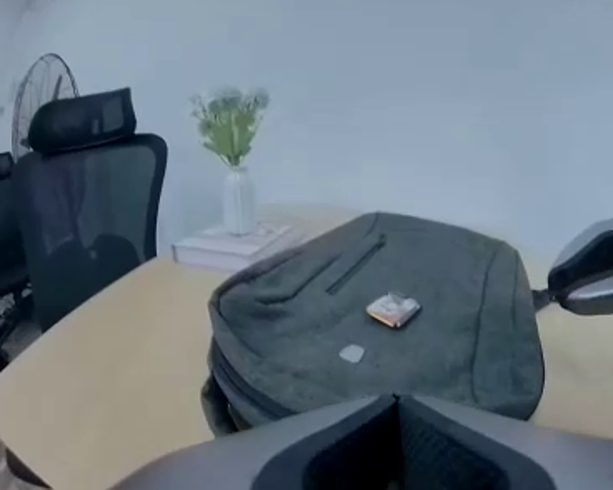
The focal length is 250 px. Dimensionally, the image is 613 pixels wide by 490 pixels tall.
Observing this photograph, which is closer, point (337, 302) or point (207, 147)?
point (337, 302)

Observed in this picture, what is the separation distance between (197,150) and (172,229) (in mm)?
386

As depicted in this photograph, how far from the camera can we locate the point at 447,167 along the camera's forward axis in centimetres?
86.3

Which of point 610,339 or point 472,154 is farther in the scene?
point 472,154

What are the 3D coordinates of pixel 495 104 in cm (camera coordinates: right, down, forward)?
(67.5, -58.4, 73.5)

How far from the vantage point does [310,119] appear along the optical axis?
939 mm

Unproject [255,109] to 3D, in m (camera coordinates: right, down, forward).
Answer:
(-0.111, -0.268, 0.501)

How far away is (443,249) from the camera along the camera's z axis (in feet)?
1.18

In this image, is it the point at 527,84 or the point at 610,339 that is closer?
the point at 610,339

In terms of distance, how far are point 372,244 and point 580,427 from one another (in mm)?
366

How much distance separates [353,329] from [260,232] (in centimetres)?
33.7

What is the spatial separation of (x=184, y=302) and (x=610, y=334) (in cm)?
61.8

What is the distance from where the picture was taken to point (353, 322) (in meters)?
0.25

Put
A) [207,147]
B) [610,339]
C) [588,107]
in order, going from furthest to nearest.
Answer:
[588,107] > [207,147] > [610,339]

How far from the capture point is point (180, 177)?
1.14 meters

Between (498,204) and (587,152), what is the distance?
0.53m

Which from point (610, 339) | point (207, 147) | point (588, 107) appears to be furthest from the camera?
point (588, 107)

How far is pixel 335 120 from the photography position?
92.0cm

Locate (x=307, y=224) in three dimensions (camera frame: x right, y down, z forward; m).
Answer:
(0.002, -0.060, 0.739)

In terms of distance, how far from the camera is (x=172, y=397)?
0.20 meters

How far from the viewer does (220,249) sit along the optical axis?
0.44 meters

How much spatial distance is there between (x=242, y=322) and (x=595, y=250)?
32.6 cm

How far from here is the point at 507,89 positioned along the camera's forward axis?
0.70 metres
